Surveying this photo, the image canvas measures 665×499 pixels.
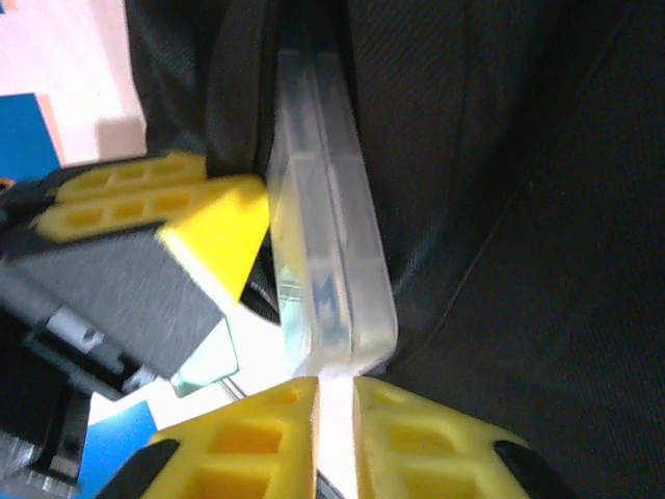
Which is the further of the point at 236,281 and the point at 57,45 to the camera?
the point at 57,45

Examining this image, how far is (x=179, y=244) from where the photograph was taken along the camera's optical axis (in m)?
0.107

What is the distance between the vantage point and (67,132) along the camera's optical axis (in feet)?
2.092

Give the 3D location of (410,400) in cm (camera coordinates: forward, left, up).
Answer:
(7.8, -1.6, -2.9)

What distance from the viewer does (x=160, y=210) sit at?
114 millimetres

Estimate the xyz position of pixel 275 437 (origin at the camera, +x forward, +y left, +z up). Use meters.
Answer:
(0.072, 0.009, -0.033)

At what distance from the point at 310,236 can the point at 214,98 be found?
2.15 inches

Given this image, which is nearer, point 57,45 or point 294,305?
point 294,305

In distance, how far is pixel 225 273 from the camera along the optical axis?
0.118m

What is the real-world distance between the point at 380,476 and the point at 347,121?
0.077m

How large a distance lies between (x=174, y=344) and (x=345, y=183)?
73 mm

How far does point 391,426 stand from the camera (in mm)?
69

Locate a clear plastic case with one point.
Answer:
(333,260)

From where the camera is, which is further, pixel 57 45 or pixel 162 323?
pixel 57 45

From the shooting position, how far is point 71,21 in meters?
0.624

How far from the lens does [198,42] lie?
0.119 metres

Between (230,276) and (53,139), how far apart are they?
2.202ft

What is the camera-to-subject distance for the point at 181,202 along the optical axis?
11.8cm
